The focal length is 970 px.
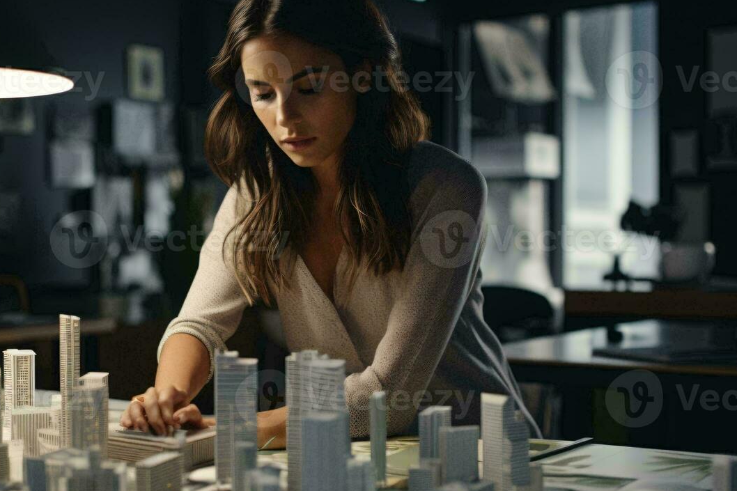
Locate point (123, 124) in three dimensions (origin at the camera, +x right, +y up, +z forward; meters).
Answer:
(-1.30, 0.64, 5.09)

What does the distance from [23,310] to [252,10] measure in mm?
2908

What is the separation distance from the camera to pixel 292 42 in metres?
1.58

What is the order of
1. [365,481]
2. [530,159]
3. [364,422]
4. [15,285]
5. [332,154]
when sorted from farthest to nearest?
[530,159] > [15,285] > [332,154] > [364,422] > [365,481]

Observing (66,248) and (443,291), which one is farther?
(66,248)

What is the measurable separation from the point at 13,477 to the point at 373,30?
95cm

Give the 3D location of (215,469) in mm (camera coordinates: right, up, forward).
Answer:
(-180, -264, 1131)

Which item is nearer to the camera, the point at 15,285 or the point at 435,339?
the point at 435,339

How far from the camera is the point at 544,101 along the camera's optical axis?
6.95 m

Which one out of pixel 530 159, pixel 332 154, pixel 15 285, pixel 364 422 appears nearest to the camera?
pixel 364 422

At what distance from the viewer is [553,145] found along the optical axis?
271 inches

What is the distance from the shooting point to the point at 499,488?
1018 millimetres

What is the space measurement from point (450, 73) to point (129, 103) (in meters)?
2.75

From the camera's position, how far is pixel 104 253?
16.2 ft

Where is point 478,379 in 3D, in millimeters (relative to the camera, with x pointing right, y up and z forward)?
(193, -236, 1717)

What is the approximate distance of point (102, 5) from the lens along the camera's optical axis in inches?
196

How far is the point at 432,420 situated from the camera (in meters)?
1.08

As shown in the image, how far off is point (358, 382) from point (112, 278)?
3674 mm

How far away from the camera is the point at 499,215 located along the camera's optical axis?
6933 millimetres

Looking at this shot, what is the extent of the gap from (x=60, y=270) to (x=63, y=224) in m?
0.23

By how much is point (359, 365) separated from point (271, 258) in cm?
25

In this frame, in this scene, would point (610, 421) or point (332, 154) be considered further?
point (610, 421)

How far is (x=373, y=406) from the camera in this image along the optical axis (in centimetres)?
115
